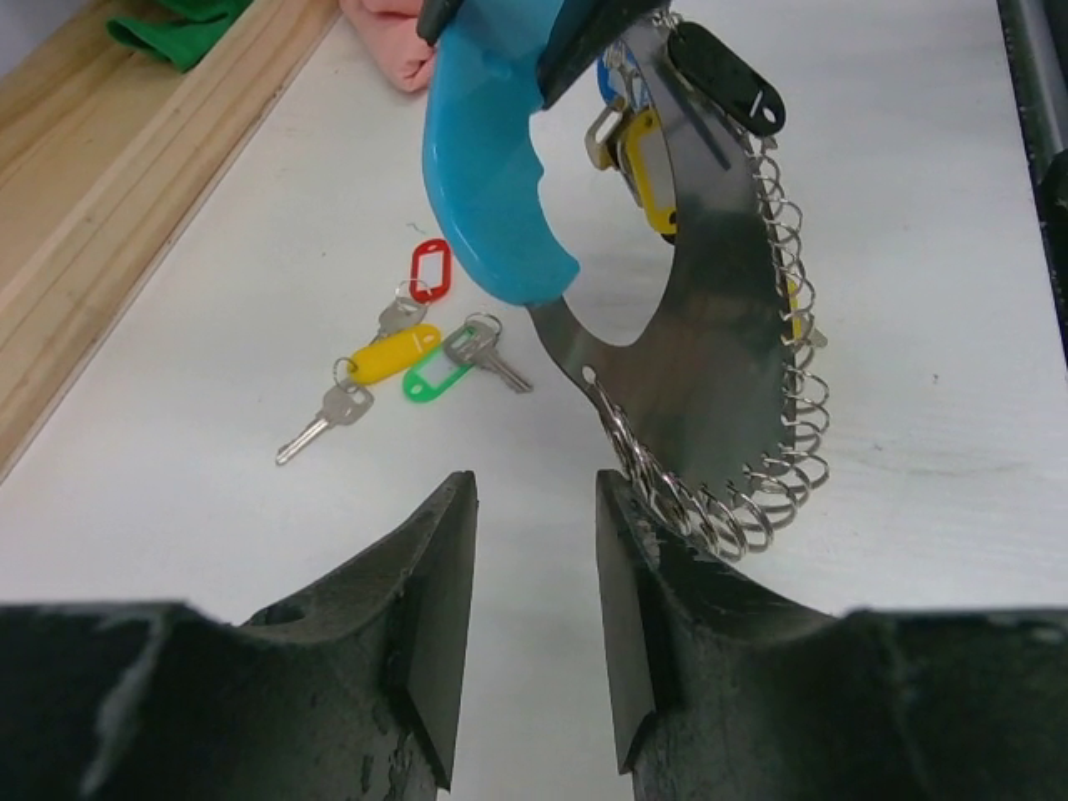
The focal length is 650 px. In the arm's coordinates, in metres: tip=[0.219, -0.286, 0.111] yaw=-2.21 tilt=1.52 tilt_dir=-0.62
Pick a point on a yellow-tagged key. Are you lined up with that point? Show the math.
Yellow-tagged key: at (397, 351)
Where the gripper would land if lowered vertically: (612, 619)
Error right in the picture: about -0.094 m
Error up in the picture: about 0.135 m
Picture right, in the arm's axes = (cos(yaw), sin(yaw)) = (cos(-2.21), sin(-2.21)) = (-0.597, -0.803)
Picture up, in the arm's axes = (-sin(yaw), cos(yaw)) = (0.803, -0.597)
Move = error right * picture right + error up * picture up = -0.094 * (-0.597, -0.803) + 0.135 * (0.803, -0.597) = (0.165, -0.005) m
Goal = tip + move = (0.219, -0.286) + (0.165, -0.005) = (0.384, -0.291) m
Distance to move = sqrt(0.165^2 + (-0.005)^2) = 0.165 m
Lined up (within 0.02 m)? 0.165 >= 0.02, so no
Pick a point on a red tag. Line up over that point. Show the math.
Red tag: at (431, 259)
Where the gripper would land if lowered vertically: (612, 619)
Error right in the picture: about -0.084 m
Error up in the picture: about 0.200 m
Picture right, in the arm's axes = (cos(yaw), sin(yaw)) = (cos(-2.21), sin(-2.21)) = (-0.597, -0.803)
Picture up, in the arm's axes = (-sin(yaw), cos(yaw)) = (0.803, -0.597)
Move = error right * picture right + error up * picture up = -0.084 * (-0.597, -0.803) + 0.200 * (0.803, -0.597) = (0.211, -0.052) m
Goal = tip + move = (0.219, -0.286) + (0.211, -0.052) = (0.430, -0.338) m
Distance to move = sqrt(0.211^2 + (-0.052)^2) = 0.217 m
Lined up before the move (within 0.02 m)? 0.217 >= 0.02, so no
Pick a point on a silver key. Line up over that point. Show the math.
Silver key: at (342, 408)
Where the gripper would land if lowered vertically: (612, 619)
Error right in the picture: about -0.119 m
Error up in the picture: about 0.107 m
Picture right, in the arm's axes = (cos(yaw), sin(yaw)) = (cos(-2.21), sin(-2.21)) = (-0.597, -0.803)
Picture up, in the arm's axes = (-sin(yaw), cos(yaw)) = (0.803, -0.597)
Move = error right * picture right + error up * picture up = -0.119 * (-0.597, -0.803) + 0.107 * (0.803, -0.597) = (0.157, 0.032) m
Goal = tip + move = (0.219, -0.286) + (0.157, 0.032) = (0.376, -0.254) m
Distance to move = sqrt(0.157^2 + 0.032^2) = 0.160 m
Lined up before the move (within 0.02 m)? 0.160 >= 0.02, so no
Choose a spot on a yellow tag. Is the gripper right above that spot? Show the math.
Yellow tag: at (643, 141)
Where the gripper would land if lowered vertically: (612, 619)
Error right in the picture: about 0.038 m
Error up in the picture: about 0.120 m
Picture right, in the arm's axes = (cos(yaw), sin(yaw)) = (cos(-2.21), sin(-2.21)) = (-0.597, -0.803)
Picture up, in the arm's axes = (-sin(yaw), cos(yaw)) = (0.803, -0.597)
Move = error right * picture right + error up * picture up = 0.038 * (-0.597, -0.803) + 0.120 * (0.803, -0.597) = (0.074, -0.102) m
Goal = tip + move = (0.219, -0.286) + (0.074, -0.102) = (0.293, -0.388) m
Distance to move = sqrt(0.074^2 + (-0.102)^2) = 0.126 m
Lined up (within 0.02 m)? 0.126 >= 0.02, so no
